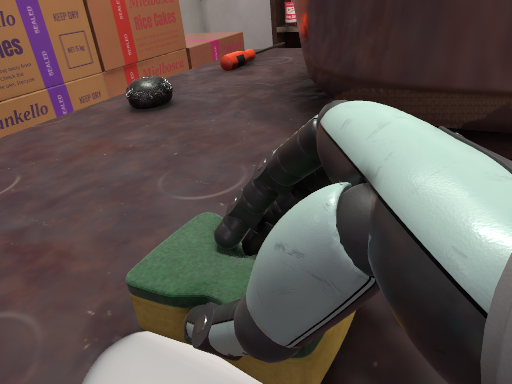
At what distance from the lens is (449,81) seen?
0.34m

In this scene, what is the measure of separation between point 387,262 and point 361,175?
0.084 ft

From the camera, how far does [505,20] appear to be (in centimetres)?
29.2

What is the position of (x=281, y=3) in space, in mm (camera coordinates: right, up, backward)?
(133, 984, -2051)

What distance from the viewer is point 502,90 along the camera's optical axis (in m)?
0.32

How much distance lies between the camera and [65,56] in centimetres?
114.3

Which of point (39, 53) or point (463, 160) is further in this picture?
point (39, 53)

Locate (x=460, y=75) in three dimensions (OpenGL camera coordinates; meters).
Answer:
(0.171, 0.098, -0.329)

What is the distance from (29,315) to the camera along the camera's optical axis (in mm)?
210

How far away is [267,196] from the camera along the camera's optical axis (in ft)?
0.58

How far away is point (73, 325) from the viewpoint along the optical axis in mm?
201

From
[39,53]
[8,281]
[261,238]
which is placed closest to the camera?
[261,238]

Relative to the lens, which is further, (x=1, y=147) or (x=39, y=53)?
(x=39, y=53)

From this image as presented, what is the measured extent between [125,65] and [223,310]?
1353mm

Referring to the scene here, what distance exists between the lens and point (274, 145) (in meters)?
0.39

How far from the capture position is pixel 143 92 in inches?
20.69

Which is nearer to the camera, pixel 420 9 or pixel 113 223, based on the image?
pixel 113 223

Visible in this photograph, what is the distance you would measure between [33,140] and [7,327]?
32.9 cm

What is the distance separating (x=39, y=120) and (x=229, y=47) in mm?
977

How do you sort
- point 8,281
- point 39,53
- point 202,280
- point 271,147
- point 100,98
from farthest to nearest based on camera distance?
point 100,98 → point 39,53 → point 271,147 → point 8,281 → point 202,280

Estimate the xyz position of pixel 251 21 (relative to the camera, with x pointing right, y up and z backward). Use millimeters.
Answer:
(-29, 1101, -2537)

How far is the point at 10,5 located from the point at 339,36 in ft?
3.21
